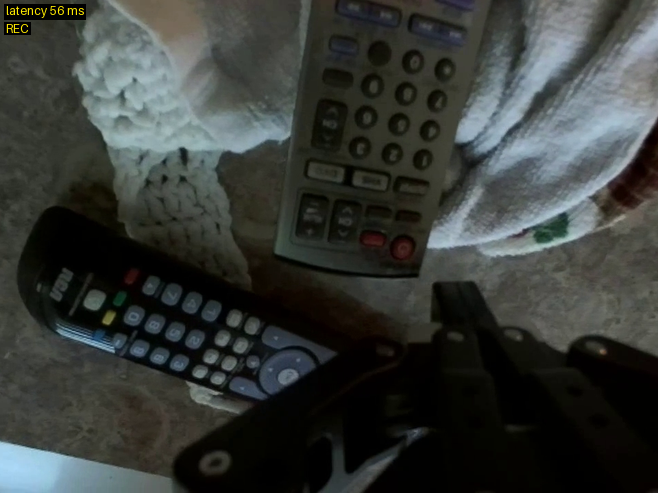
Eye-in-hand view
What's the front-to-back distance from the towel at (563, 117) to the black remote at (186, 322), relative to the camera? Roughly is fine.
5 cm
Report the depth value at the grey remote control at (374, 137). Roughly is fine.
15 cm
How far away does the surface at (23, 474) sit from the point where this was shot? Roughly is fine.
34 cm
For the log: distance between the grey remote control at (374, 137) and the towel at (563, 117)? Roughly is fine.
6 cm
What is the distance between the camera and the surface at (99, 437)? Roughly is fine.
28 cm
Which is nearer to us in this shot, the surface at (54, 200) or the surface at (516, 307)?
the surface at (54, 200)
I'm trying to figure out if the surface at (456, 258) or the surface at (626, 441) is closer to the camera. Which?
the surface at (626, 441)
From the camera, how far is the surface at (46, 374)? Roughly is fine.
25 cm
